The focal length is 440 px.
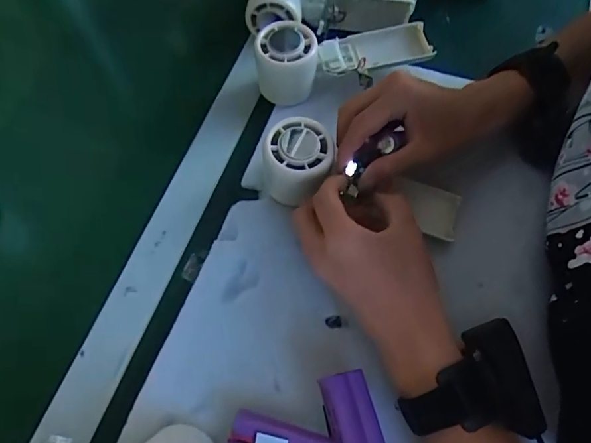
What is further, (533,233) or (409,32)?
(409,32)

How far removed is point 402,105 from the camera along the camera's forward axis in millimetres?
318

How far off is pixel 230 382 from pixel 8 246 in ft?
0.879

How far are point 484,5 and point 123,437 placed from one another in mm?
585

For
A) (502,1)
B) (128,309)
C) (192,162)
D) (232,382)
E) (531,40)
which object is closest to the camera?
(232,382)

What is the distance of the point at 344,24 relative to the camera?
475mm

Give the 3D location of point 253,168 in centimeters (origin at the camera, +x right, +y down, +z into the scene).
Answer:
(-3.8, -4.7, 39.5)

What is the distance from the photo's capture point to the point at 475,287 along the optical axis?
339 mm

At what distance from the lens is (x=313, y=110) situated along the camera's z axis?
0.427 metres

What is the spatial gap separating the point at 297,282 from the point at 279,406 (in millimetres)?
94

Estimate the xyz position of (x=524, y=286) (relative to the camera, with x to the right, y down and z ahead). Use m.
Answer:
(0.175, 0.050, 0.339)

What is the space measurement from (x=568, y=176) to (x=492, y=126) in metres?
0.067

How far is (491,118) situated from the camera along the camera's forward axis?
0.343 m

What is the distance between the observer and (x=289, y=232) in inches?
14.64

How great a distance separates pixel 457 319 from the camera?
0.336 meters

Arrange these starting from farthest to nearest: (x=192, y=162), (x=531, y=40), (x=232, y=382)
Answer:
(x=531, y=40)
(x=192, y=162)
(x=232, y=382)

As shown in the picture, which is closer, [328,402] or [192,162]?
[328,402]

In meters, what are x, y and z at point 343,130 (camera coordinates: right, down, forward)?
(0.037, -0.071, 0.344)

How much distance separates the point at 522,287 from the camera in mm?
339

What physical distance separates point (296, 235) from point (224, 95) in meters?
0.176

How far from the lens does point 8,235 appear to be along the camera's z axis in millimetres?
422

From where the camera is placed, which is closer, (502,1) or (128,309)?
(128,309)

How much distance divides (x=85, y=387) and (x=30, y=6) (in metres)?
0.788
